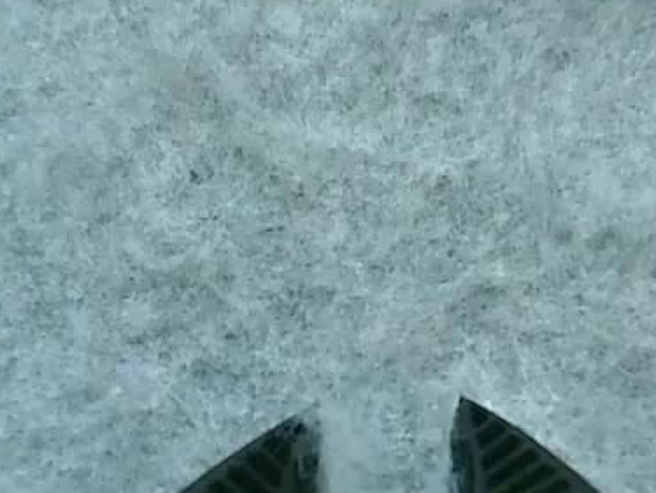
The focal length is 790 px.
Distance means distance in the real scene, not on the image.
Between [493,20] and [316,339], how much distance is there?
0.062m

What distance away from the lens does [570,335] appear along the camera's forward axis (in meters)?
0.126

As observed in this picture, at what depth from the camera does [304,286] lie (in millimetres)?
132

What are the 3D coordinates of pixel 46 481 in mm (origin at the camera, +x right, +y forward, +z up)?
(-46, 131, -39)

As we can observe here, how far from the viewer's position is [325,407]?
0.420 feet

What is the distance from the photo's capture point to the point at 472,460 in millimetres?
113

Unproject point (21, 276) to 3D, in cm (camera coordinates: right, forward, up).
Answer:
(-5.2, 13.8, -0.5)

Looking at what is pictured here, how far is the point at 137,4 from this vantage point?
5.68 inches

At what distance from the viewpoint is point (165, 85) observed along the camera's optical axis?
141mm

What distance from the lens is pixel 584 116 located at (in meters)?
0.132

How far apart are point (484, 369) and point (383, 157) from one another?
0.039 metres

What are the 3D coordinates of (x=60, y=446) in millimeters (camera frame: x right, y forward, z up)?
(-44, 131, -33)

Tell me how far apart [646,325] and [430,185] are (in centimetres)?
4.2

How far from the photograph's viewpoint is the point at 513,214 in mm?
131

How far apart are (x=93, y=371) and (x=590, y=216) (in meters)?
0.086

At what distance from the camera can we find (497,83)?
13.5cm

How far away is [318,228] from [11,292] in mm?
53

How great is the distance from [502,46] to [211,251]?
60 mm
